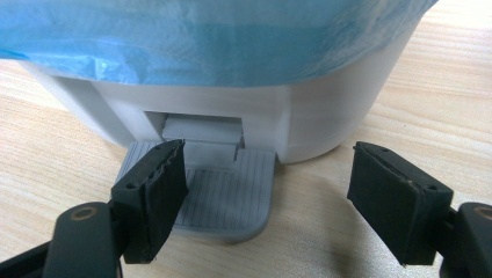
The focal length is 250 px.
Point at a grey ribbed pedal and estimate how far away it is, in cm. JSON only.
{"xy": [224, 211], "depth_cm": 10.5}
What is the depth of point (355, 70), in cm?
7.3
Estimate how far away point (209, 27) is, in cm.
4.5
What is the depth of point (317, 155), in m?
0.123
